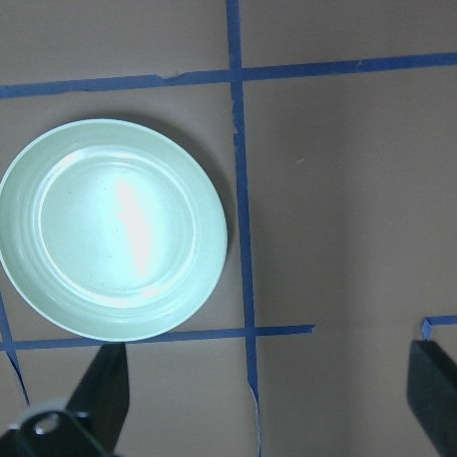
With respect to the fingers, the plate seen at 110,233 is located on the left.
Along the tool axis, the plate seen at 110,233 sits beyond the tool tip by 25.7 centimetres.
